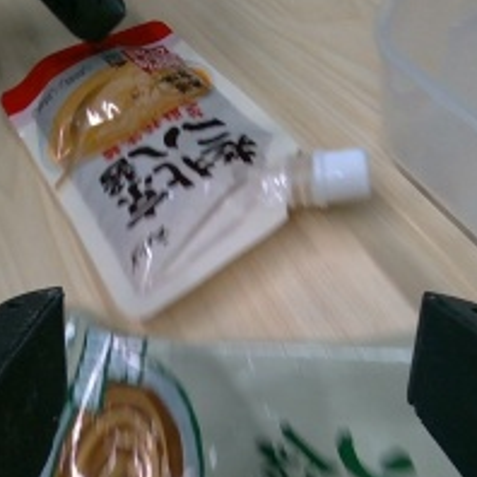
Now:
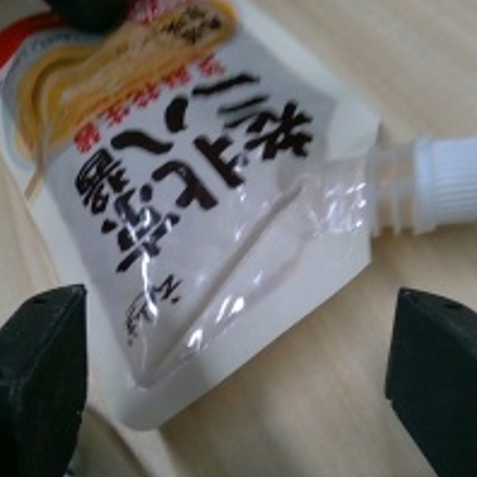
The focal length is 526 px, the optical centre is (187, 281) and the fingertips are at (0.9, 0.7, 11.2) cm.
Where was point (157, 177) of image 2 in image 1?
[156, 171]
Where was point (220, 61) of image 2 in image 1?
[200, 108]
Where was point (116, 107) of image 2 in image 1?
[134, 135]
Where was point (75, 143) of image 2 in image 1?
[103, 155]
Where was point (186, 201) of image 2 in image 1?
[174, 183]
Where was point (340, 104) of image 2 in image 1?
[275, 137]
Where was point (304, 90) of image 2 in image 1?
[253, 128]
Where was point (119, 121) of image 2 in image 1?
[135, 143]
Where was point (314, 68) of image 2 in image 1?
[260, 116]
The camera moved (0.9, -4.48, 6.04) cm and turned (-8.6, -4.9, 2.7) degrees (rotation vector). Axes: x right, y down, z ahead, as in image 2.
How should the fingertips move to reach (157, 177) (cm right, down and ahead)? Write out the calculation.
Same point in image 1: (156, 171)
Lens distortion: small
Without the rotation = (156, 171) rotated by (8.6, 4.9, -2.7) degrees = (193, 86)
Shift in y = 86 − 177 = -91 px
Pixels from centre = 86 − 281 = -195 px
Depth = (focal length × move down − pixels from centre × move ahead) ÷ shift = (526 × (-4.48) − (-195) × 6.04) ÷ (-91) = (-2356.48 − (-1177.8)) ÷ (-91) = -1178.68 ÷ (-91) = 13.0 cm
Right of the camera = (x − centre x) × depth ÷ focal length = (157 − 187) × 13.0 ÷ 526 = -0.7 cm
Down from the camera = (y − centre y) × depth ÷ focal length = (177 − 281) × 13.0 ÷ 526 = -2.6 cm
Offset = (right, down, depth) − fingertips = (-0.7, -2.6, 13.0) − (0.9, 0.7, 11.2) = (-1.6, -3.3, 1.8) cm
Between the fingers? no
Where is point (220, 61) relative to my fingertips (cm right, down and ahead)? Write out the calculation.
Same point in image 1: (200, 108)
Lens distortion: small
Without the rotation = (200, 108) rotated by (8.6, 4.9, -2.7) degrees = (237, 12)
Shift in y = 12 − 61 = -49 px
Pixels from centre = 12 − 281 = -269 px
Depth = (focal length × move down − pixels from centre × move ahead) ÷ shift = (526 × (-4.48) − (-269) × 6.04) ÷ (-49) = (-2356.48 − (-1624.76)) ÷ (-49) = -731.72 ÷ (-49) = 14.9 cm
Right of the camera = (x − centre x) × depth ÷ focal length = (220 − 187) × 14.9 ÷ 526 = 0.9 cm
Down from the camera = (y − centre y) × depth ÷ focal length = (61 − 281) × 14.9 ÷ 526 = -6.2 cm
Offset = (right, down, depth) − fingertips = (0.9, -6.2, 14.9) − (0.9, 0.7, 11.2) = (0.0, -6.9, 3.7) cm
Between the fingers? no
